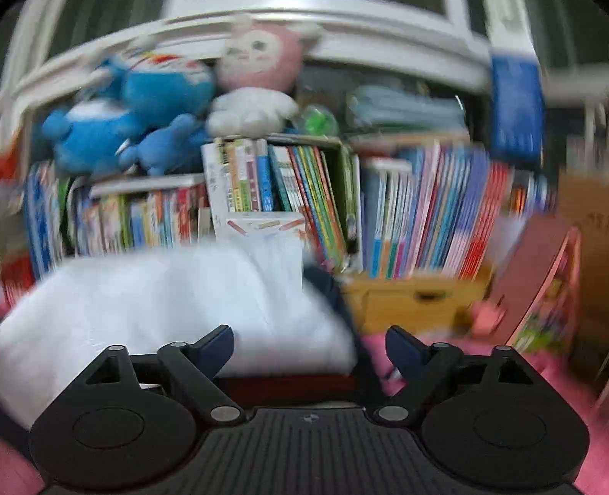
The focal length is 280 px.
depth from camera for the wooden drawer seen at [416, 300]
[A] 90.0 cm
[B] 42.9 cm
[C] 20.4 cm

[B]

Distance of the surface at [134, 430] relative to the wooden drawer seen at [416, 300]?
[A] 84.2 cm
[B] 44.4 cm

[B]

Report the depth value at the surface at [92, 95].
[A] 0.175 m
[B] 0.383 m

[B]

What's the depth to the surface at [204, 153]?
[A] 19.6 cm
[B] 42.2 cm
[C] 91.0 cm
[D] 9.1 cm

[B]

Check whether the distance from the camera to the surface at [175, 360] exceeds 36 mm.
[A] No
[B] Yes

[B]

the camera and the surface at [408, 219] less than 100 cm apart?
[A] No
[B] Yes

[B]

